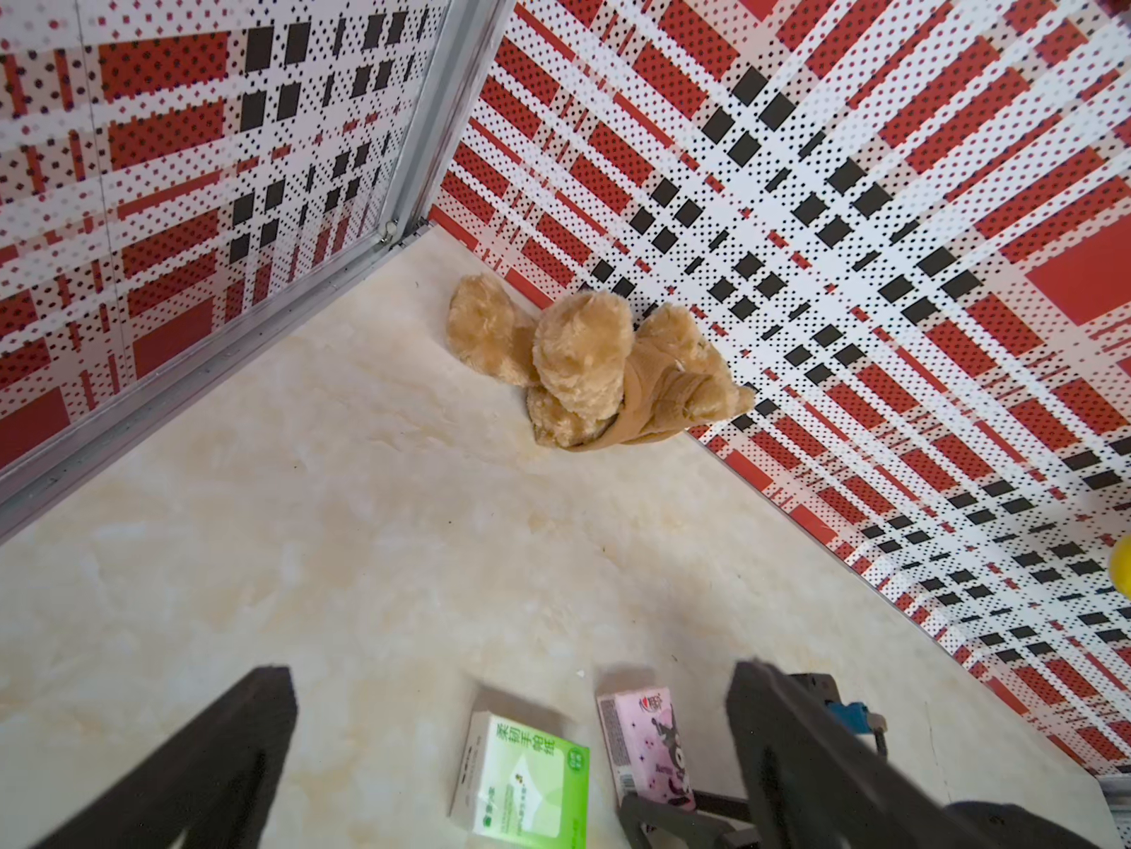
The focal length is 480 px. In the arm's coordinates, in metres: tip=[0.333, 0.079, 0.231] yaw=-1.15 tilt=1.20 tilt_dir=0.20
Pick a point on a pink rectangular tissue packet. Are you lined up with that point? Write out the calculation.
Pink rectangular tissue packet: at (641, 741)
Going straight down, the gripper lands at: (300, 771)
Error right in the image ≈ 0.209 m
Error up in the image ≈ 0.019 m
Image right, in the arm's axes = (cos(yaw), sin(yaw)) = (cos(-1.15), sin(-1.15)) = (0.408, -0.913)
Image up, in the arm's axes = (-sin(yaw), cos(yaw)) = (0.913, 0.408)
Move = error right × image right + error up × image up = 0.209 × (0.408, -0.913) + 0.019 × (0.913, 0.408) = (0.103, -0.183) m
Target = tip + move = (0.333, 0.079) + (0.103, -0.183) = (0.436, -0.104) m
Length of the move = √(0.103² + (-0.183)²) = 0.210 m
Lined up (within 0.02 m)? 0.210 ≥ 0.02, so no
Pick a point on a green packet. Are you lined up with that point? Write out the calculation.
Green packet: at (519, 803)
Going straight down, the gripper lands at: (300, 771)
Error right in the image ≈ 0.115 m
Error up in the image ≈ -0.013 m
Image right, in the arm's axes = (cos(yaw), sin(yaw)) = (cos(-1.15), sin(-1.15)) = (0.408, -0.913)
Image up, in the arm's axes = (-sin(yaw), cos(yaw)) = (0.913, 0.408)
Move = error right × image right + error up × image up = 0.115 × (0.408, -0.913) + (-0.013) × (0.913, 0.408) = (0.035, -0.110) m
Target = tip + move = (0.333, 0.079) + (0.035, -0.110) = (0.368, -0.031) m
Length of the move = √(0.035² + (-0.110)²) = 0.115 m
Lined up (within 0.02 m)? 0.115 ≥ 0.02, so no
